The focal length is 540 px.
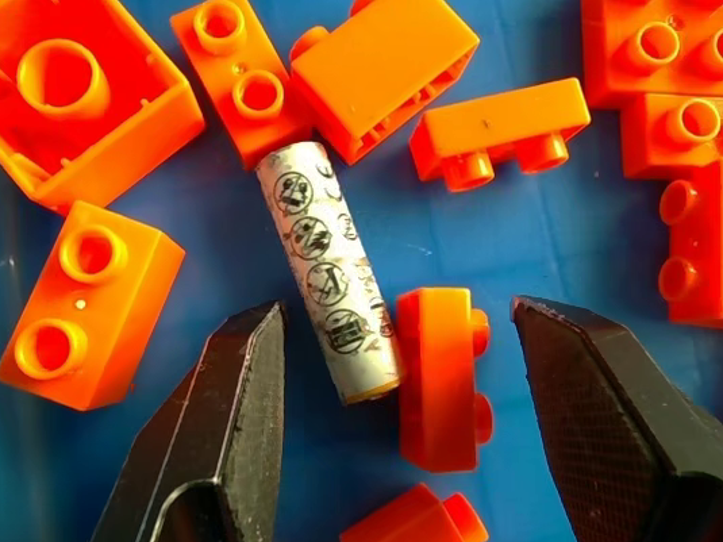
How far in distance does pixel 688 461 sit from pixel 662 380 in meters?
0.01

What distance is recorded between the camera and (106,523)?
55 mm

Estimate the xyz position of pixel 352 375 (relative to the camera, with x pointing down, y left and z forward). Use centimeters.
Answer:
(1.8, 0.2, 9.3)

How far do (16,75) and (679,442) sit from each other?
0.352 feet

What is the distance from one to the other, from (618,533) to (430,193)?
0.07 metres

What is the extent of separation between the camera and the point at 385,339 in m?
0.10

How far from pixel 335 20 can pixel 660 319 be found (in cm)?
9.2

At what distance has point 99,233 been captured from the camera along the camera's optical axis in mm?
82

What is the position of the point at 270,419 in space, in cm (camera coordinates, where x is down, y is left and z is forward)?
(2.5, 1.5, 8.9)

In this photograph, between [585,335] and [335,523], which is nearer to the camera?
[585,335]

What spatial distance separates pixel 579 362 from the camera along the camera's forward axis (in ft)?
0.26

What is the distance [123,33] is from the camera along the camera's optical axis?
88mm

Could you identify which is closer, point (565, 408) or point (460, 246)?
point (565, 408)

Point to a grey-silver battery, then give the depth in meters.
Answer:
[326, 271], 0.094 meters

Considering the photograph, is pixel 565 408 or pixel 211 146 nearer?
pixel 565 408

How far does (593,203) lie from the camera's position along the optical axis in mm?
114

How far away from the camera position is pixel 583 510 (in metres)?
0.08

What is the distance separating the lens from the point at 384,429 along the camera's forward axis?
104 mm
